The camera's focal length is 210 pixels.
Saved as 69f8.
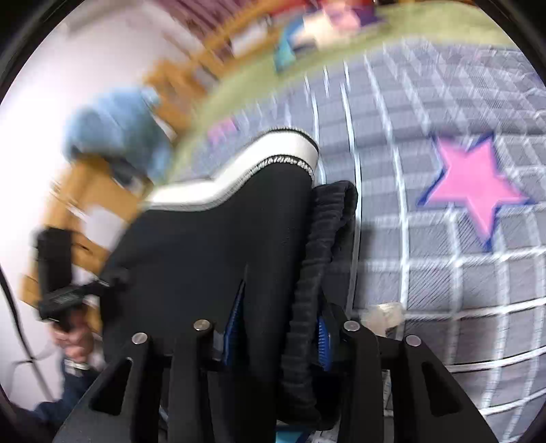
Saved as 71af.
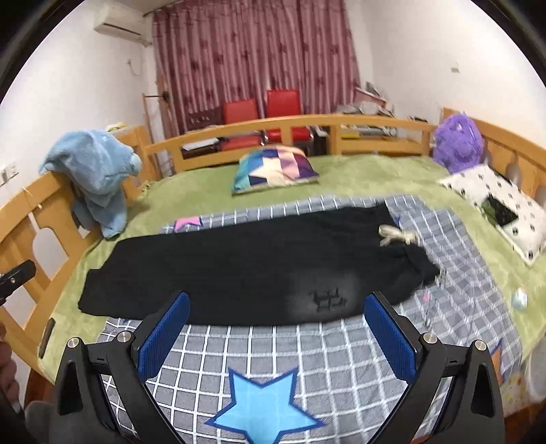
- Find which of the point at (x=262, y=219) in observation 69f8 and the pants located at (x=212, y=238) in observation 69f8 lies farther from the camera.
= pants located at (x=212, y=238) in observation 69f8
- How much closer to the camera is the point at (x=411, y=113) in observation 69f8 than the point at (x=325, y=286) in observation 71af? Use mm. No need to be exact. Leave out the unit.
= 235
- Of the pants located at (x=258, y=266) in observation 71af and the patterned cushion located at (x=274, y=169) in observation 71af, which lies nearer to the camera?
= pants
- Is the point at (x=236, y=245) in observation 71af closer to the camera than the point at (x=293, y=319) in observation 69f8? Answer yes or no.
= no
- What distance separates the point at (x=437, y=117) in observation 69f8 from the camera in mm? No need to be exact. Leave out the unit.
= 150
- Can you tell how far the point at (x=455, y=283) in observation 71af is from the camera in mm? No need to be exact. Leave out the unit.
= 352
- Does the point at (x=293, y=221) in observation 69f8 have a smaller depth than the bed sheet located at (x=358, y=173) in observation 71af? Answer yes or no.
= yes
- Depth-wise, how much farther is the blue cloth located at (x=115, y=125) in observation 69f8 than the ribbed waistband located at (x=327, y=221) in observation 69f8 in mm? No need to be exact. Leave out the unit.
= 375
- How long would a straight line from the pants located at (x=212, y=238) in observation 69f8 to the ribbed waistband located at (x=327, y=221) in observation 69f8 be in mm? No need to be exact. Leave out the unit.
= 104
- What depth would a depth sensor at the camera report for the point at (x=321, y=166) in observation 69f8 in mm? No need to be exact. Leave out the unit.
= 224
